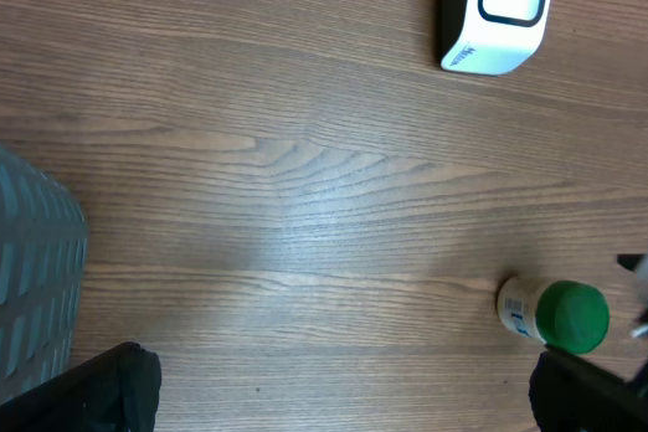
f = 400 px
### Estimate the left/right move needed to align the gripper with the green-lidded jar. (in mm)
right: 184 millimeters

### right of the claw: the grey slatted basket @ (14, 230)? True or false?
false

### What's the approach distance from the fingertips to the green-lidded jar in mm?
roughly 208 millimeters

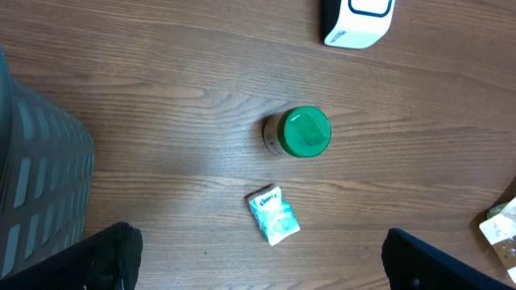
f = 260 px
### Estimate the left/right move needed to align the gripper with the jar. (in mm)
right: 49 millimeters

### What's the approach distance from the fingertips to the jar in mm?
roughly 227 millimeters

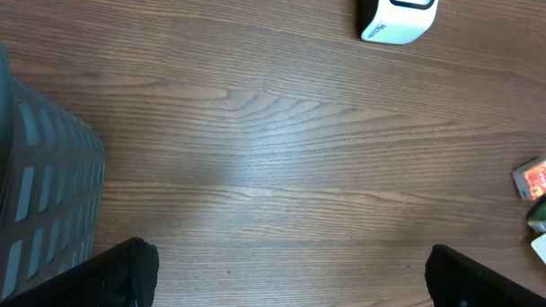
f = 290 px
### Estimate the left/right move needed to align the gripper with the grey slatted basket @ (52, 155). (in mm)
left: 142 millimeters

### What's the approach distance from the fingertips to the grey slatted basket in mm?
roughly 84 millimeters

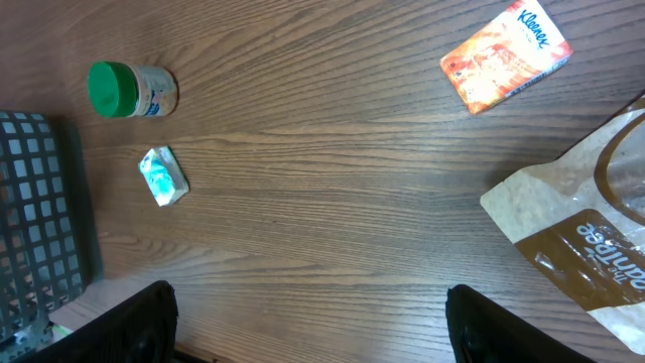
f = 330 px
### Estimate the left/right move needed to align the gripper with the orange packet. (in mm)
right: 142 millimeters

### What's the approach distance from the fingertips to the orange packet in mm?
roughly 181 millimeters

